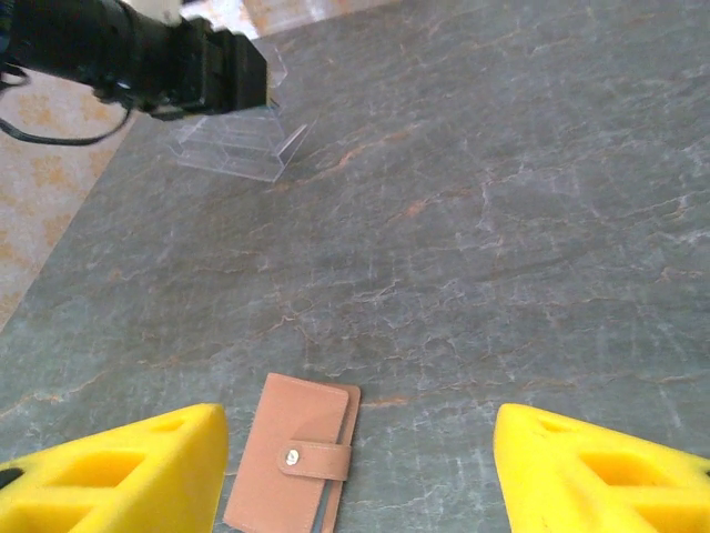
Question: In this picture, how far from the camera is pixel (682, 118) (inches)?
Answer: 12.9

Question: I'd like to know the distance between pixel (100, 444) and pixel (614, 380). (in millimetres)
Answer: 277

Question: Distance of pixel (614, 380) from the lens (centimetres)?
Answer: 26.1

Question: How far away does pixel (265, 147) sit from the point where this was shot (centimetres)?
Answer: 52.9

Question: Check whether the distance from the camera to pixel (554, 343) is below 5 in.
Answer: no

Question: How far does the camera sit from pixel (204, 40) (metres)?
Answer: 0.304

